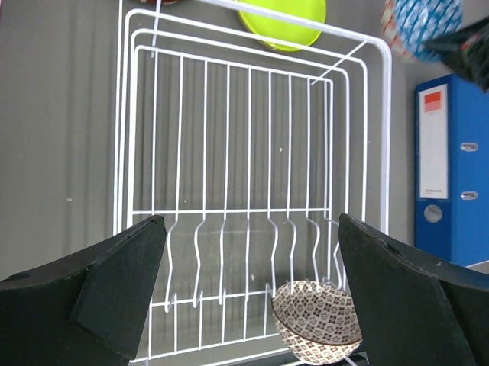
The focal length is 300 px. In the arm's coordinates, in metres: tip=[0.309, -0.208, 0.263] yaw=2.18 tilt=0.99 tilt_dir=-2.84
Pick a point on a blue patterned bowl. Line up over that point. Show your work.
Blue patterned bowl: at (423, 20)
Spot straight below the gripper: (170, 208)
Error right in the picture ≈ 0.288 m
Error up in the picture ≈ 0.237 m
Picture right, in the arm's axes = (cos(yaw), sin(yaw)) = (cos(2.18), sin(2.18)) = (-0.572, 0.820)
Picture up, in the arm's axes = (-sin(yaw), cos(yaw)) = (-0.820, -0.572)
Move = error right × picture right + error up × picture up = 0.288 × (-0.572, 0.820) + 0.237 × (-0.820, -0.572) = (-0.359, 0.101) m
Goal = tip + move = (0.309, -0.208) + (-0.359, 0.101) = (-0.050, -0.107) m
Length of the move = √((-0.359)² + 0.101²) = 0.373 m
Lined up before the move (within 0.02 m)? 0.373 ≥ 0.02, so no
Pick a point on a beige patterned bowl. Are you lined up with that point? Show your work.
Beige patterned bowl: at (316, 322)
Spot straight below the gripper: (170, 208)
Error right in the picture ≈ 0.189 m
Error up in the picture ≈ -0.157 m
Picture right, in the arm's axes = (cos(yaw), sin(yaw)) = (cos(2.18), sin(2.18)) = (-0.572, 0.820)
Picture up, in the arm's axes = (-sin(yaw), cos(yaw)) = (-0.820, -0.572)
Move = error right × picture right + error up × picture up = 0.189 × (-0.572, 0.820) + (-0.157) × (-0.820, -0.572) = (0.021, 0.245) m
Goal = tip + move = (0.309, -0.208) + (0.021, 0.245) = (0.330, 0.037) m
Length of the move = √(0.021² + 0.245²) = 0.246 m
Lined up (within 0.02 m)? 0.246 ≥ 0.02, so no
